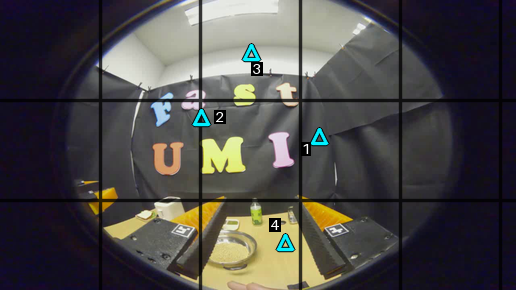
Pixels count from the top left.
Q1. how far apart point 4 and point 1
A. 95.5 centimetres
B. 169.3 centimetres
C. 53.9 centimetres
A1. A

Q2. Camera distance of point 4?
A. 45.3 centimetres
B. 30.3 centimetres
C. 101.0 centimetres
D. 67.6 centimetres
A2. A

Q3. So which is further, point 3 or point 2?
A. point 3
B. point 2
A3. A

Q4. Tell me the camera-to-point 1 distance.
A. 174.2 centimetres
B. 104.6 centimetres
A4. B

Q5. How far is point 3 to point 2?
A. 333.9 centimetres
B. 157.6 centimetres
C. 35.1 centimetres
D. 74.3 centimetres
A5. B

